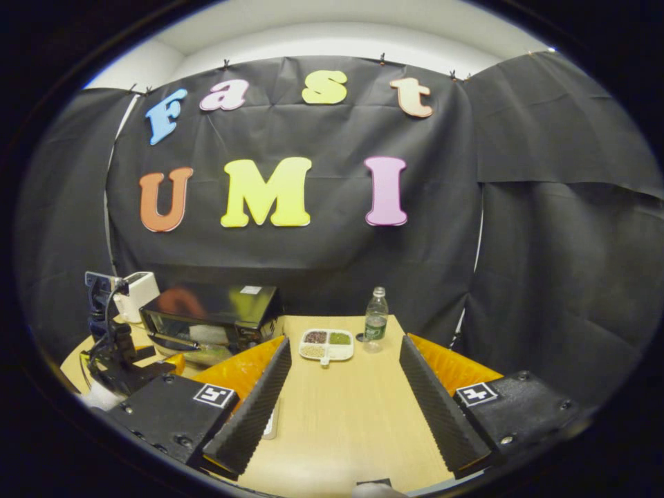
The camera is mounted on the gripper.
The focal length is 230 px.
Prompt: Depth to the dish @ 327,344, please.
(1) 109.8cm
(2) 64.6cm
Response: (2) 64.6cm

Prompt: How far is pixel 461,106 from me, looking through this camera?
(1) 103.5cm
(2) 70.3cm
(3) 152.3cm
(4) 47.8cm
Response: (2) 70.3cm

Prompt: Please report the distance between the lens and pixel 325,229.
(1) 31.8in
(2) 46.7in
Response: (1) 31.8in

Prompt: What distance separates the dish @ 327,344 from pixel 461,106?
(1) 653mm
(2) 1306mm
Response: (2) 1306mm

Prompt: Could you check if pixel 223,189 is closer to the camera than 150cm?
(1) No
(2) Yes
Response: (2) Yes

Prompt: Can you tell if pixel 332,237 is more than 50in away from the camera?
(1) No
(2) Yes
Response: (1) No

